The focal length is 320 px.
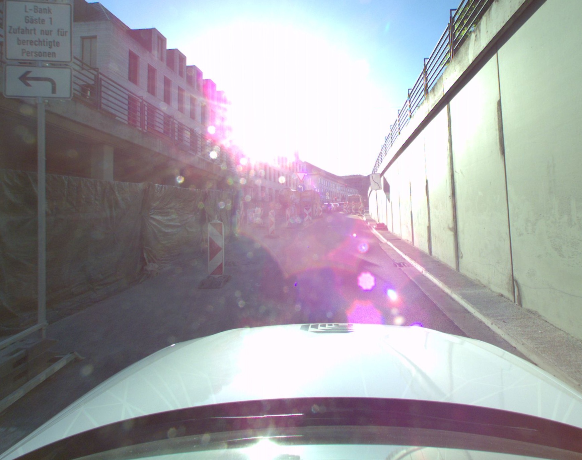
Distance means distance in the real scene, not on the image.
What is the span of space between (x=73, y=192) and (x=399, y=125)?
10.5m

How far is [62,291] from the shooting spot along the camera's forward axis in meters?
5.25

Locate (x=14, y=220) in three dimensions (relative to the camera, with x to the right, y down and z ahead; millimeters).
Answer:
(-3412, -140, 4436)

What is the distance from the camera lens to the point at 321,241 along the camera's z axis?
1274cm

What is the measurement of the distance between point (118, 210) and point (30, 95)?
3108mm

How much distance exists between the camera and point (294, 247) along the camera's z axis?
36.2 ft

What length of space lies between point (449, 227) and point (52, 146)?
11323mm

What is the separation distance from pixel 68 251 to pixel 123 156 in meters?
7.77

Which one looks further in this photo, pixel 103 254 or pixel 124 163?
pixel 124 163

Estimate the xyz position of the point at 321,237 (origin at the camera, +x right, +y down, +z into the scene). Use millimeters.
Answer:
(1419, 311, 14149)

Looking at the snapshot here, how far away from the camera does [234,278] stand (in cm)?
686

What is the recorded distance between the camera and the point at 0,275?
14.1ft

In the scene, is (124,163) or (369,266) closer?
(369,266)

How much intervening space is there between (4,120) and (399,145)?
35.3 feet

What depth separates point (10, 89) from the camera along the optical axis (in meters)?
3.30

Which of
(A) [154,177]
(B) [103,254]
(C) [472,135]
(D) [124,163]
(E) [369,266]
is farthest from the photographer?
(A) [154,177]

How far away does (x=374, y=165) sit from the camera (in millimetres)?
23327

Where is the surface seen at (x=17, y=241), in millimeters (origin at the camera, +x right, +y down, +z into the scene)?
(-3449, 116, 4548)

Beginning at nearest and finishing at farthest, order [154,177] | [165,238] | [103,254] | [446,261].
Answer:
[103,254], [446,261], [165,238], [154,177]

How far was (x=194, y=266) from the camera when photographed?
27.3 feet

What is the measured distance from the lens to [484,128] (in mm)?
4736

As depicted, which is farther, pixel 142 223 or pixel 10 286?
pixel 142 223

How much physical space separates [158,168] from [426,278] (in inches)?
480
